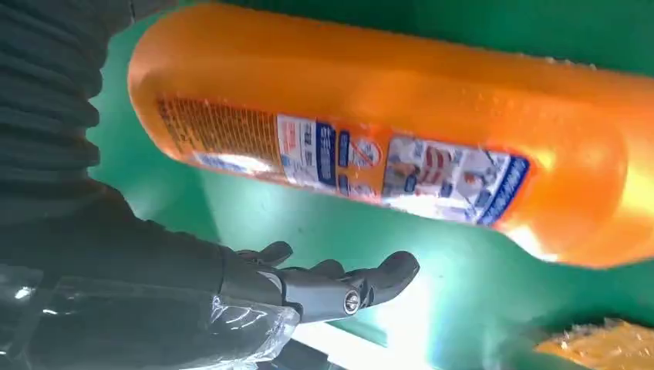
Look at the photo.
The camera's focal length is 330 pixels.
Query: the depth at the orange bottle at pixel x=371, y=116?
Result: 129mm
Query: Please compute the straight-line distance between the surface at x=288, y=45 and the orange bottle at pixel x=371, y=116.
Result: 47mm
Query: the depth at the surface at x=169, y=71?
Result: 148mm
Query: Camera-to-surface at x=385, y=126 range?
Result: 129mm
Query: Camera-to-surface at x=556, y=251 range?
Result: 137mm
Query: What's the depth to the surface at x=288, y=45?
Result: 138mm
